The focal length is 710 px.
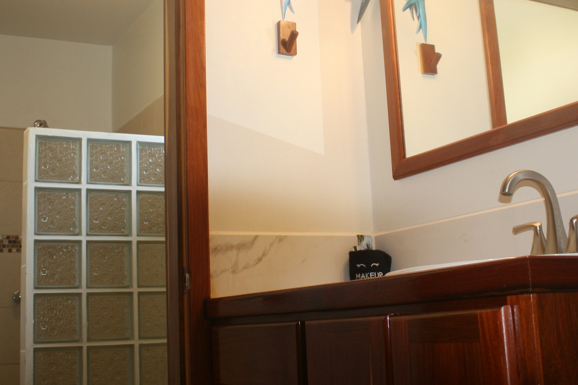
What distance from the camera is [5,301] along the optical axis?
3538 millimetres

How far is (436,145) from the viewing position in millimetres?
1848

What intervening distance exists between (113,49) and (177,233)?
2.65m

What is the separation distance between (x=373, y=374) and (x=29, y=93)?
3325 millimetres

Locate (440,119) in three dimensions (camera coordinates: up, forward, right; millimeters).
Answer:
(189, 1837, 391)

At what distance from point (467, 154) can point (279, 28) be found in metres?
0.66

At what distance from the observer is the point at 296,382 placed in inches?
52.3

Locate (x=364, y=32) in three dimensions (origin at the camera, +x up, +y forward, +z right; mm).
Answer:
(489, 2155, 230)

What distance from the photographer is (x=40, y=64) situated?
4002mm

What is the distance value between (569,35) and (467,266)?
78 cm

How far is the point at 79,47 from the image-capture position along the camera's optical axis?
413cm

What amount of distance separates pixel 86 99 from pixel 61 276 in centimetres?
128

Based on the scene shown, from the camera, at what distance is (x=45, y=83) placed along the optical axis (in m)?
3.98

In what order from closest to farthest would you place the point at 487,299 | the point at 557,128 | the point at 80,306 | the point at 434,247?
1. the point at 487,299
2. the point at 557,128
3. the point at 434,247
4. the point at 80,306

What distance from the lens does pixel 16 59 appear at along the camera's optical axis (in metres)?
3.96

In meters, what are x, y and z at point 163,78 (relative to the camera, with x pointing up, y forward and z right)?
(0.44, 2.70, -0.48)

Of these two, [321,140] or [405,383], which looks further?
[321,140]

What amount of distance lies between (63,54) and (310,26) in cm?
243

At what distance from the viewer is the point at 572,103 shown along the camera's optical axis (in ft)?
4.78

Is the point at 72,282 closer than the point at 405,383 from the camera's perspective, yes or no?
No

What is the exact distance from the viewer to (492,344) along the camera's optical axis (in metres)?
0.89

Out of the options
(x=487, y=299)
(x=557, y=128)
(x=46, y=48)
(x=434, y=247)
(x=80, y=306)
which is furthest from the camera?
(x=46, y=48)

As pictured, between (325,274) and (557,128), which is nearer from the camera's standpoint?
(557,128)
